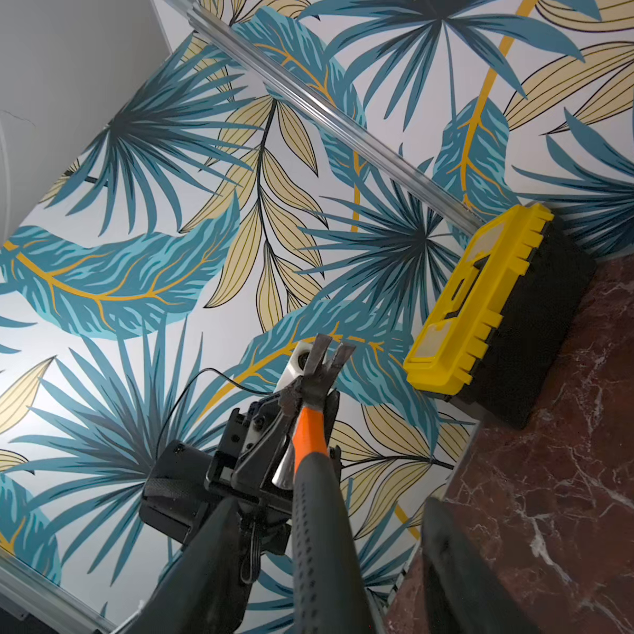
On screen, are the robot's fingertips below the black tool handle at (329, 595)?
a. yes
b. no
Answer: b.
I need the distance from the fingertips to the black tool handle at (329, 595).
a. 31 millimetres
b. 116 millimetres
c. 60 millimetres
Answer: a.
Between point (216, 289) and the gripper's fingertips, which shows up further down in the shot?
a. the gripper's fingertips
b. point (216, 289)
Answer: a.
